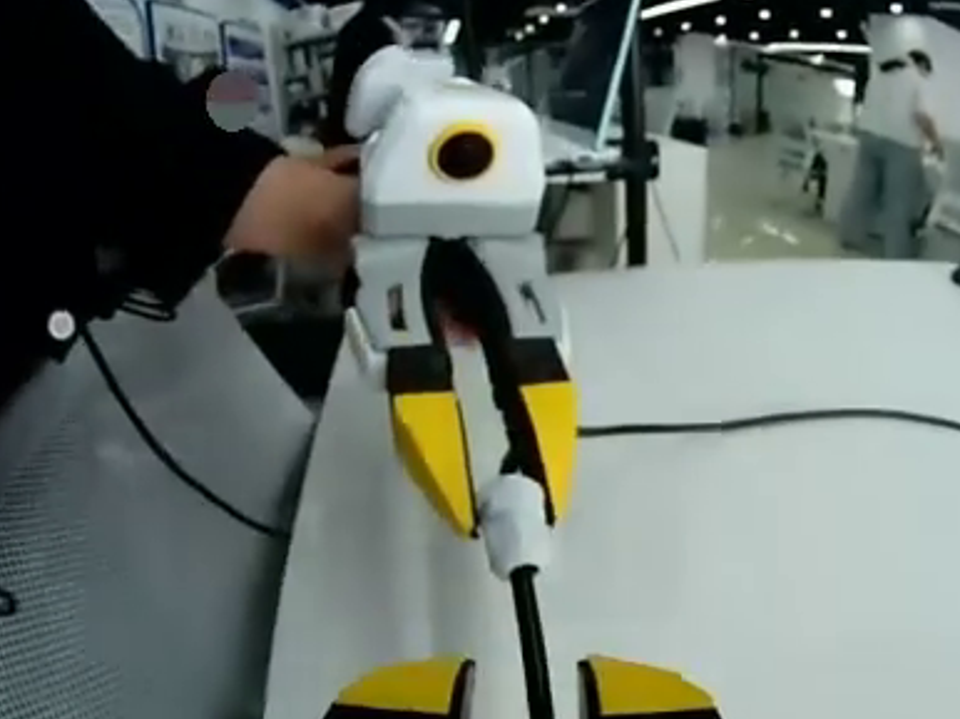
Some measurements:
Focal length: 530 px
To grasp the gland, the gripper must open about two centimetres.
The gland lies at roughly sixteen centimetres from the camera.
